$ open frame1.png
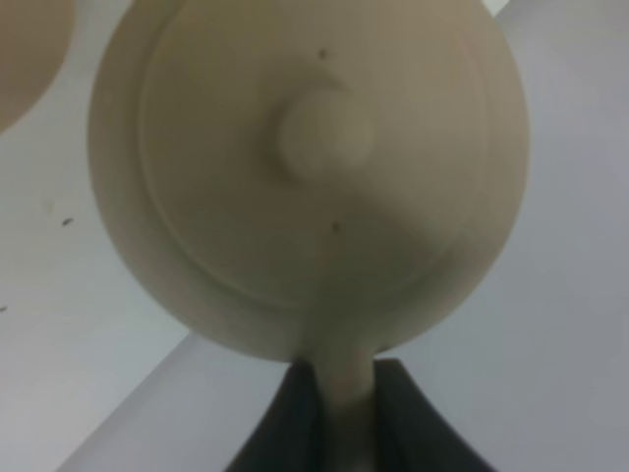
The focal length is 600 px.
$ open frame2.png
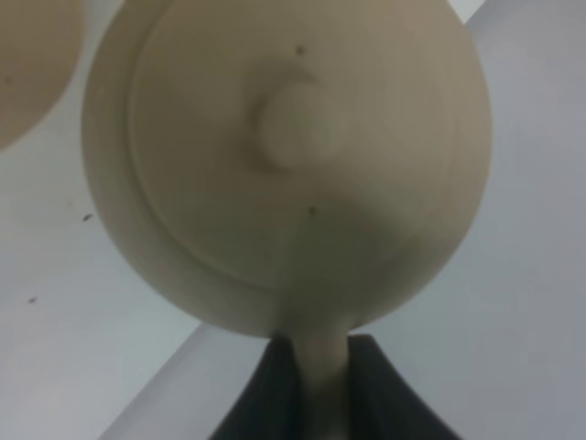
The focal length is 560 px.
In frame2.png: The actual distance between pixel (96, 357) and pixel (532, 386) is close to 0.366 metres.
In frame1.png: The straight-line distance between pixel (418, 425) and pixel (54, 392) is 0.422 metres.
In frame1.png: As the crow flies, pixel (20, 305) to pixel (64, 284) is 0.024 metres.
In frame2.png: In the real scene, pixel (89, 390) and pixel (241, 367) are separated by 0.145 metres, point to point.
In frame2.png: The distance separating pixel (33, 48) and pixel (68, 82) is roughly 0.023 metres.
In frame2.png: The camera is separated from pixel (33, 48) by 0.197 metres.
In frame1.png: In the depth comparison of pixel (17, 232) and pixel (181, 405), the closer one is pixel (17, 232).
